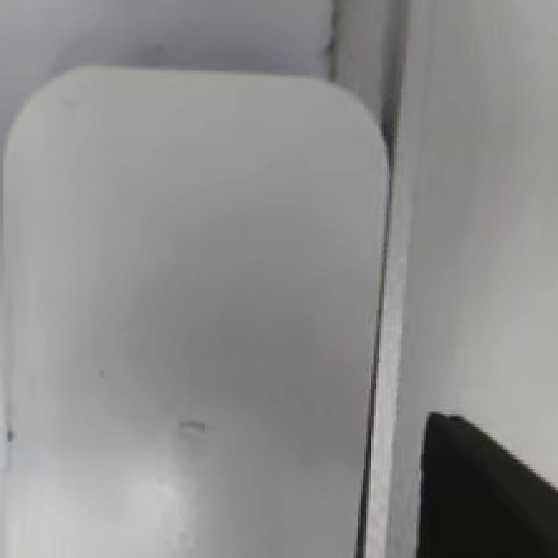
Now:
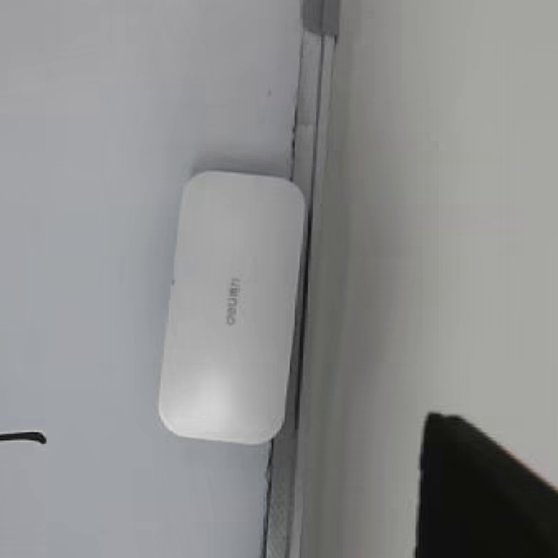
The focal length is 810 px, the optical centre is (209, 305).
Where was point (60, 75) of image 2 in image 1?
out of view
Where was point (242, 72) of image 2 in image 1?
out of view
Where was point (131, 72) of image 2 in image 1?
out of view
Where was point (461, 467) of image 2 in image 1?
on the gripper
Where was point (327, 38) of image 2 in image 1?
out of view
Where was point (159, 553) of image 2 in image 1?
out of view
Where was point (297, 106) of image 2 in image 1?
out of view
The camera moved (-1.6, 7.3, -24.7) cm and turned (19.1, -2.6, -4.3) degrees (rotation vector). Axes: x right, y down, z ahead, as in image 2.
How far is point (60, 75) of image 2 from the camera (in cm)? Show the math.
In image 1: out of view, so can't triangulate
Depth ≈ 43.4 cm
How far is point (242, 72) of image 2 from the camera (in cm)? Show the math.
In image 1: out of view, so can't triangulate
Depth ≈ 43.3 cm
